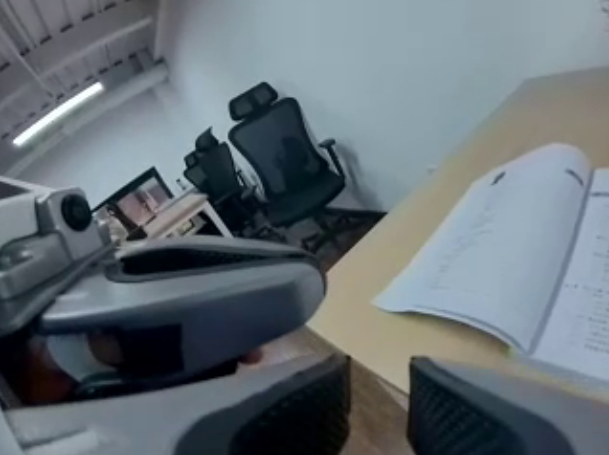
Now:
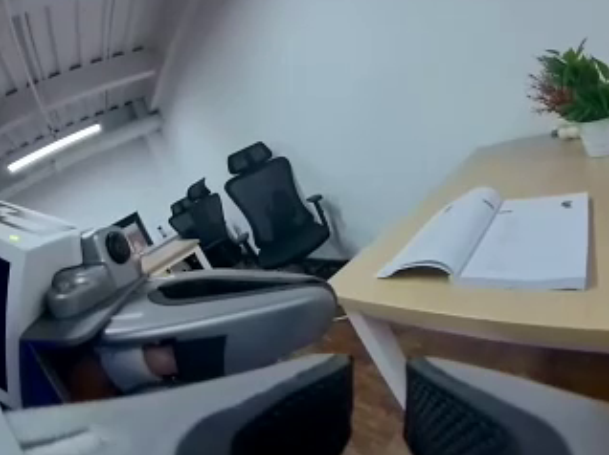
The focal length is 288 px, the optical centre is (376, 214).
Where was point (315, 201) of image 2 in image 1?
[327, 147]
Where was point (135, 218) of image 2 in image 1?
[153, 173]
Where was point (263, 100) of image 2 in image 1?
[263, 34]
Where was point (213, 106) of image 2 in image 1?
[214, 47]
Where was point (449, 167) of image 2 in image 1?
[486, 104]
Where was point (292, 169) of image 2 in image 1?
[301, 110]
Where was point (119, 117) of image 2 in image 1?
[123, 72]
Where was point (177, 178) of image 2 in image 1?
[189, 128]
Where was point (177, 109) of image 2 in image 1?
[181, 56]
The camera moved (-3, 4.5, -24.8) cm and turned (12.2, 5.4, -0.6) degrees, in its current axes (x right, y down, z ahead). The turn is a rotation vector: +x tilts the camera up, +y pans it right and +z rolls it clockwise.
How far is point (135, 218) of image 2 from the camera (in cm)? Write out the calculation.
Same point in image 1: (153, 173)
Lens distortion: too large to triangulate
Estimated depth ≈ 401.6 cm
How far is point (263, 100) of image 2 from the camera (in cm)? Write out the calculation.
Same point in image 1: (263, 34)
Lens distortion: too large to triangulate
Estimated depth ≈ 204.9 cm
